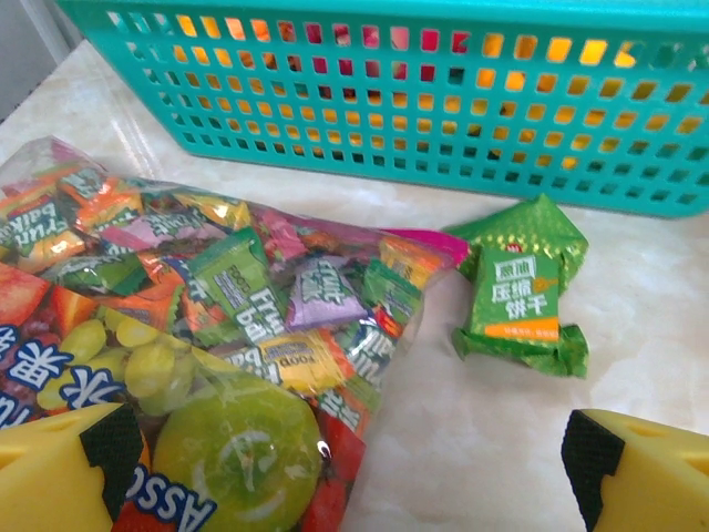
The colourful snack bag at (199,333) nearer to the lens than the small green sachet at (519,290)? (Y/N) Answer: Y
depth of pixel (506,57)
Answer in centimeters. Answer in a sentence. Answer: The depth of pixel (506,57) is 14.6 centimeters.
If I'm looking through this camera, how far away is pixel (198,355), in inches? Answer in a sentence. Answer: Pixel (198,355) appears at a camera distance of 4.9 inches.
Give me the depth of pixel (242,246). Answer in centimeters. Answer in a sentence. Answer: Along the camera's viewing axis, pixel (242,246) is 15.9 centimeters out.
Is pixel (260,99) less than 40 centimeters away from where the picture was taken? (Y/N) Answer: Y
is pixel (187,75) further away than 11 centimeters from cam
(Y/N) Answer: Y
